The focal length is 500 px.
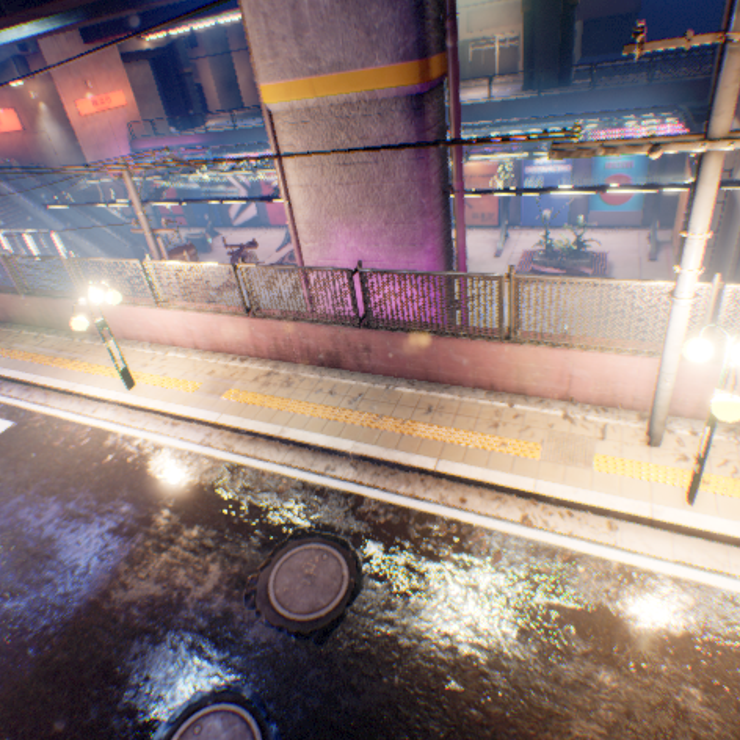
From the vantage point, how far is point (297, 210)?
33.2 feet

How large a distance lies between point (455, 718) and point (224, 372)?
7.36 m

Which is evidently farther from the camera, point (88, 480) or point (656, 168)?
point (656, 168)

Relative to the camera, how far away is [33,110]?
3346 centimetres

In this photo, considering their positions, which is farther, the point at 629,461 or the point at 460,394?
the point at 460,394

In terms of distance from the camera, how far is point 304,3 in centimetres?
767

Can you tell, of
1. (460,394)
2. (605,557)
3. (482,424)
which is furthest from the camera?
(460,394)

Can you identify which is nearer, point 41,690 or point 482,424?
point 41,690

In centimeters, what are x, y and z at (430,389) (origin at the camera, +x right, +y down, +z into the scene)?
(105, 32, 912)

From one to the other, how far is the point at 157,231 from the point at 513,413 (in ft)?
33.3

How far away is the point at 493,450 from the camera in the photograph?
306 inches

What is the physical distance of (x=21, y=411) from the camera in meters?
10.7

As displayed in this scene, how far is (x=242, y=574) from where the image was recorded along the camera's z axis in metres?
6.81

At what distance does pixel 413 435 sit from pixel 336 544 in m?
2.15

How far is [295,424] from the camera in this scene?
8.84 meters

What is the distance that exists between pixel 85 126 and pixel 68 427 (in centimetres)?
3348

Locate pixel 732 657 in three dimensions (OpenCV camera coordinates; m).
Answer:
(3.58, 2.83, 5.44)

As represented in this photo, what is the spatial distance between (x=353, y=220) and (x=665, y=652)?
312 inches

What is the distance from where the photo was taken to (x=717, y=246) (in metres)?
18.3

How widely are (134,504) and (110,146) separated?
37275mm

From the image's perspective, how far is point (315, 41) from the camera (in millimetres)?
7952

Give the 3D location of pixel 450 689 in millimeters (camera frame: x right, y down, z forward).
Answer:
(808, 3256, 5473)

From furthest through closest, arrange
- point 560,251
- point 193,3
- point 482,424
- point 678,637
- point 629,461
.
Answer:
point 193,3 → point 560,251 → point 482,424 → point 629,461 → point 678,637
